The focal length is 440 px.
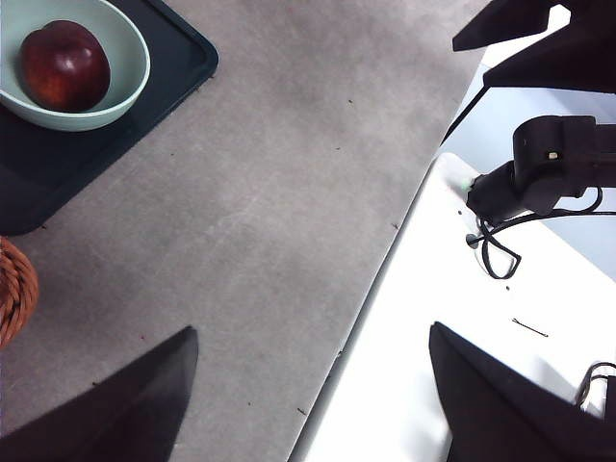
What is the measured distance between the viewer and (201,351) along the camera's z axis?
0.349 m

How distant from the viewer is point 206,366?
34.7 centimetres

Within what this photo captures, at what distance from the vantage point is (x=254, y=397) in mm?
355

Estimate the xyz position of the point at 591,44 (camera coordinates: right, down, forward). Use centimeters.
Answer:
(12.3, -8.3, 19.5)

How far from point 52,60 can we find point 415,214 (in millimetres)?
375

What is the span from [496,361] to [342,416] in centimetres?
31.4

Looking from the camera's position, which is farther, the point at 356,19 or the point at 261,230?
the point at 356,19

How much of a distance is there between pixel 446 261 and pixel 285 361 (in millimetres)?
227

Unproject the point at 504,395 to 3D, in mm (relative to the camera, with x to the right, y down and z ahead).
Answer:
(35, 31, 82)

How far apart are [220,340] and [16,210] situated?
0.180 metres

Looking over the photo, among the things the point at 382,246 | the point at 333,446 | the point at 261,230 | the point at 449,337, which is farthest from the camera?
the point at 382,246

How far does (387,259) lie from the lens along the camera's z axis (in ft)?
1.551

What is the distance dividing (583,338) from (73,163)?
60.1 cm

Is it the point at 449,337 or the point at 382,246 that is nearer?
the point at 449,337

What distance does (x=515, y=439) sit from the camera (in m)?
0.079

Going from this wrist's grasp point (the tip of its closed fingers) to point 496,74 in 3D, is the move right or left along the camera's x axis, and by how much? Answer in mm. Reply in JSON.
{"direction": "right", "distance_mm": 95}

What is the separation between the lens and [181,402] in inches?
4.31

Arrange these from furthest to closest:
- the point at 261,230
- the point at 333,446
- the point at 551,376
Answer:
the point at 551,376
the point at 261,230
the point at 333,446

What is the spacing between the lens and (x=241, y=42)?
0.482 metres

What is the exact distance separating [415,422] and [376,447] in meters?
0.048

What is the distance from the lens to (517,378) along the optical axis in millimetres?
89

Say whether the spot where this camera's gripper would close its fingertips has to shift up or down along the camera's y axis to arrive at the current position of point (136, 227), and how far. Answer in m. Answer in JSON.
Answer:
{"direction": "up", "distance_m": 0.033}

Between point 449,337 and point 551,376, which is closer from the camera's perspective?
point 449,337

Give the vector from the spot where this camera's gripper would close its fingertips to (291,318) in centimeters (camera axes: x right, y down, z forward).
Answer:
(-2.3, 4.8, 27.0)

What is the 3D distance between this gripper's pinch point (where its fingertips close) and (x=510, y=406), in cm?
5.6

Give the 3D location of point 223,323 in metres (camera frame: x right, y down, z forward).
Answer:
(-0.076, 0.077, 0.365)

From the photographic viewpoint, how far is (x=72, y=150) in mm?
356
